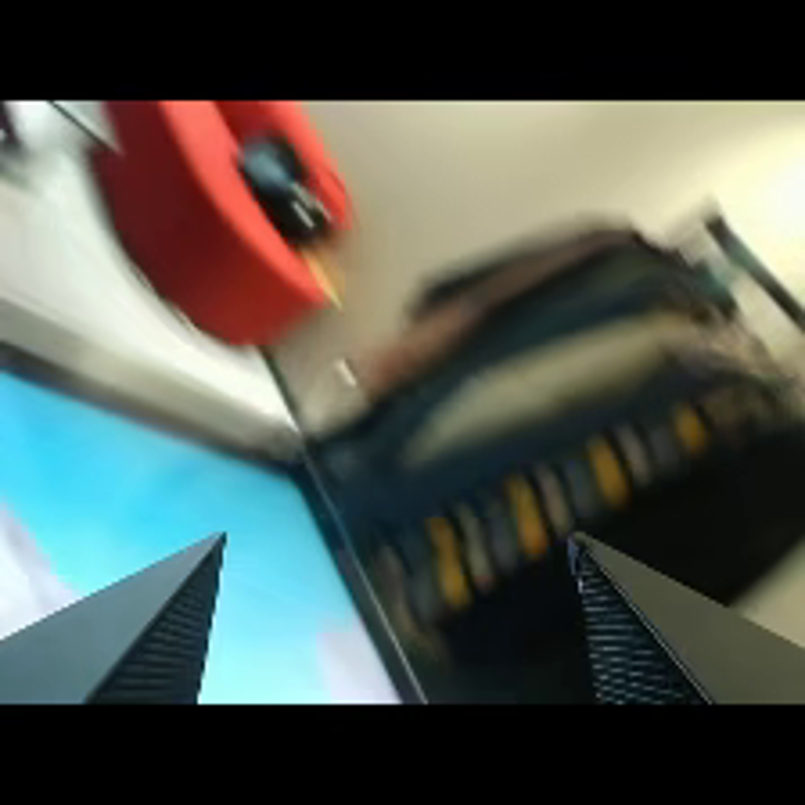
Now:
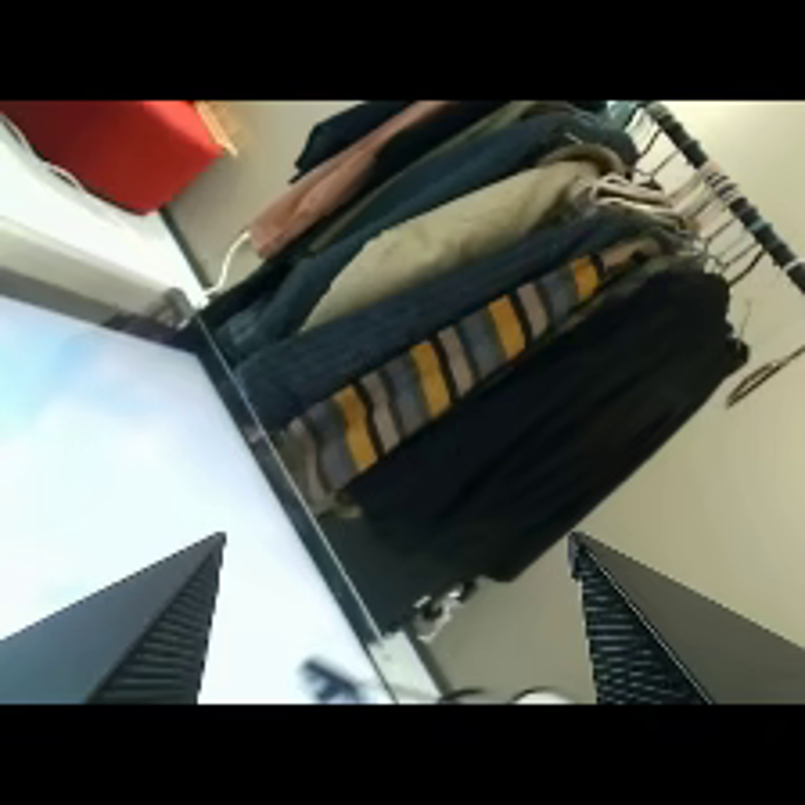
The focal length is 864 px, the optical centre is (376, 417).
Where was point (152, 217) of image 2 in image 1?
[251, 352]
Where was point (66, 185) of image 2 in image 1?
[175, 319]
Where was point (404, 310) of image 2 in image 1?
[505, 451]
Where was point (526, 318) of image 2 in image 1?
[629, 464]
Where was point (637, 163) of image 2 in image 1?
[740, 317]
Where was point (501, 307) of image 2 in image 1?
[604, 452]
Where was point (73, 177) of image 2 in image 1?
[182, 313]
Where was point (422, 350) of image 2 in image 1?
[522, 492]
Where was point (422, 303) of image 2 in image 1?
[523, 445]
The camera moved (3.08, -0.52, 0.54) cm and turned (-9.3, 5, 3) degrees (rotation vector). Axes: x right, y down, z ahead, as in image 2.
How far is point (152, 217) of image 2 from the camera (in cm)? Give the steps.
In image 1: (251, 352)
Lens distortion: small
With the camera's turn undone = (251, 352) rotated by (9.3, -5, -3) degrees = (161, 215)
Parallax in x = 161 - 152 = 9 px, too small to triangulate
Depth by eye: about 290.6 cm
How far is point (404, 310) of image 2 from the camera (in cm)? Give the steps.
In image 1: (505, 451)
Lens distortion: small
With the camera's turn undone = (505, 451) rotated by (9.3, -5, -3) degrees = (427, 306)
Parallax in x = 427 - 404 = 23 px
Pixels from centre = 427 - 376 = 51 px
Depth = (focal length * move right - pixels from centre * move ahead) / parallax = (864 * 3.08 - 51 * 0.54) / 23 = (2661.12 - 27.54) / 23 = 2633.58 / 23 = 114.5 cm
